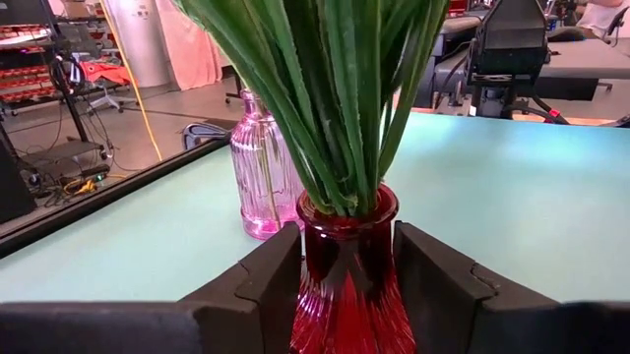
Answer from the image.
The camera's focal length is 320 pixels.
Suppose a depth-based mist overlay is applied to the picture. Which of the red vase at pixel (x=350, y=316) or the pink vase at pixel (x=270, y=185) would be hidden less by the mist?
the red vase
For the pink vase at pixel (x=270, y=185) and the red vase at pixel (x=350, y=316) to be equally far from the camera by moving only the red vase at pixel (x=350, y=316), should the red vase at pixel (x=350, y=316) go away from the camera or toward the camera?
away from the camera
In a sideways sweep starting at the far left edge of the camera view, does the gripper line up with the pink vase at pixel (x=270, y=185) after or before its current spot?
before
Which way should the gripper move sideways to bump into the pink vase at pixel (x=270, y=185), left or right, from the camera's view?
left
